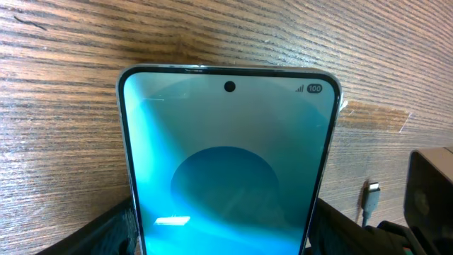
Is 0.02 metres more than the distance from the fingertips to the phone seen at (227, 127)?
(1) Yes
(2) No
2
